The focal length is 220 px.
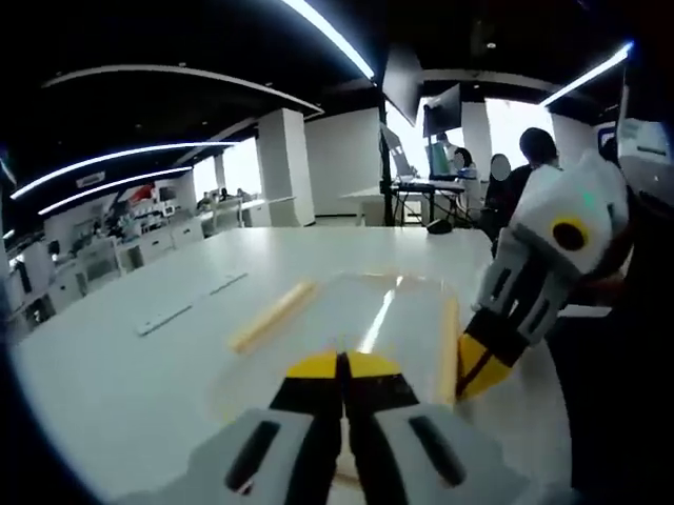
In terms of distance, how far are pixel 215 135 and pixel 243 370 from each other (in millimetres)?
5902

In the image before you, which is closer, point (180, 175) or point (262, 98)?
point (262, 98)

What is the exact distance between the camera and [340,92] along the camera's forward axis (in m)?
3.785

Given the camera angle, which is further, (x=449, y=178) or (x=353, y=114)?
(x=353, y=114)

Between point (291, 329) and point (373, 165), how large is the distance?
4.894 meters

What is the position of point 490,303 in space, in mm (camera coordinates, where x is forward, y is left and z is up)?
(142, -117, -40)

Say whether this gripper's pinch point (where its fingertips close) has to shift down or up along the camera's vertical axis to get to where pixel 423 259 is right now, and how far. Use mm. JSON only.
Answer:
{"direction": "up", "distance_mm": 34}

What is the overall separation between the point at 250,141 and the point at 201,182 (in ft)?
6.991

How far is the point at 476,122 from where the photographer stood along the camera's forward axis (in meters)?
3.521

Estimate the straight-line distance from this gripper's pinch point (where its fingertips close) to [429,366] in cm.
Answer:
13.7

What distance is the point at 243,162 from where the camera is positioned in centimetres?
519.4

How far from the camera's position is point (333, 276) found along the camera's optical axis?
43.9 cm

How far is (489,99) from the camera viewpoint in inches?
122.52

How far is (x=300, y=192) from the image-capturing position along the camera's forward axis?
456.6 centimetres

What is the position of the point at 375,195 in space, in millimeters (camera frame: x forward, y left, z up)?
(2286, -362, 605)

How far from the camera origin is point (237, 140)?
5013mm

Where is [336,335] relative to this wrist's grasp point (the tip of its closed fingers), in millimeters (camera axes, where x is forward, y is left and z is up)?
(144, 4, -55)

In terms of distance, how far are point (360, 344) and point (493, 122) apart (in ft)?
17.357

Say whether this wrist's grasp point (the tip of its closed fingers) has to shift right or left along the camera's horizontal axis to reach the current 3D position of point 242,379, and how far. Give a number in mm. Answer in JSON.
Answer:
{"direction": "left", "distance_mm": 106}

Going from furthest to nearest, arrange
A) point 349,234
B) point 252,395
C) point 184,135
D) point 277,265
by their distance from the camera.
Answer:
point 184,135 → point 349,234 → point 277,265 → point 252,395

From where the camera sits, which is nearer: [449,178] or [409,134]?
[449,178]

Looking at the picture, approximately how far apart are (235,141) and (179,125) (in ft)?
7.017

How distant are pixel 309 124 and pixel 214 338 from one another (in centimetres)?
568.9

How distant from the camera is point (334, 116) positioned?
459.7 cm

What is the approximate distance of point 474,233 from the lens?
0.622 metres

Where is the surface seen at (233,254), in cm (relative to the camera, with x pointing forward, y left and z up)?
(65.9, 35.0, -0.7)

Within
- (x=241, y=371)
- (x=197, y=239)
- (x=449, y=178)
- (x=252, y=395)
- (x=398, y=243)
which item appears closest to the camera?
(x=252, y=395)
